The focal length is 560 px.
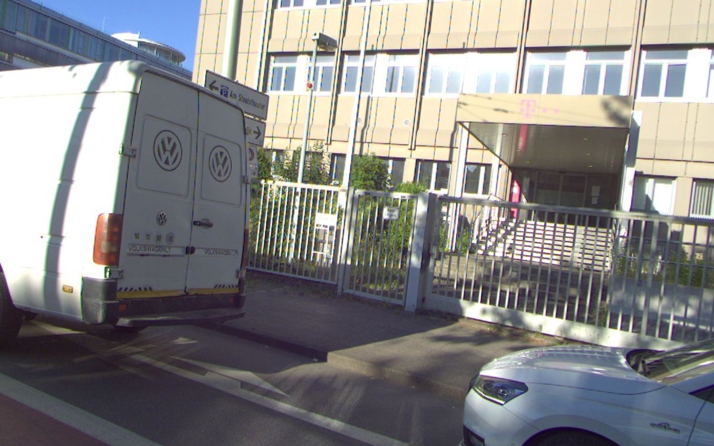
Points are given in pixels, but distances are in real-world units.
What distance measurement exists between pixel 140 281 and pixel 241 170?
1.66 meters

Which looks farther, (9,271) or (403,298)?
(403,298)

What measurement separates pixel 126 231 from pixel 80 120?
40.1 inches

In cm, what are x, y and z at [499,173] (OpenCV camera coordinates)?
(658, -221, 2647)

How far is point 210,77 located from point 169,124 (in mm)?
5383

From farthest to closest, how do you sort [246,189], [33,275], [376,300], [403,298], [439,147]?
[439,147]
[403,298]
[376,300]
[246,189]
[33,275]

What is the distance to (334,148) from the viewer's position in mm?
29782

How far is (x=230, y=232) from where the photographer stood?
5638mm

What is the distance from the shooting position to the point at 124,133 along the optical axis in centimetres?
446

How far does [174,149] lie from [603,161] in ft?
77.4

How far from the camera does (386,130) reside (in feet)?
93.9

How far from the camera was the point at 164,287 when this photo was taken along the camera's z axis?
4.87 metres

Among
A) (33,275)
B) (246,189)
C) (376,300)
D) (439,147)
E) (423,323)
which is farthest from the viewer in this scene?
(439,147)

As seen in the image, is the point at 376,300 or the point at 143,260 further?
the point at 376,300

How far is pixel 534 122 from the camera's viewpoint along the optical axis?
16.2 metres

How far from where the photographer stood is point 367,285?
10.2 m

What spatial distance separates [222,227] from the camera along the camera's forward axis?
217 inches

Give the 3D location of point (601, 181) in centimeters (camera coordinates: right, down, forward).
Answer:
(1064, -176, 2502)

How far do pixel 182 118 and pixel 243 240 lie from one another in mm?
1423

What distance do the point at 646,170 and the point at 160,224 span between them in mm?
23661

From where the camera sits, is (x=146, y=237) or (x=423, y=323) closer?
(x=146, y=237)

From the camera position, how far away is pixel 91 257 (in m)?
4.32

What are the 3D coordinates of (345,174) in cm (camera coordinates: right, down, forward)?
(-59, -212, 2580)
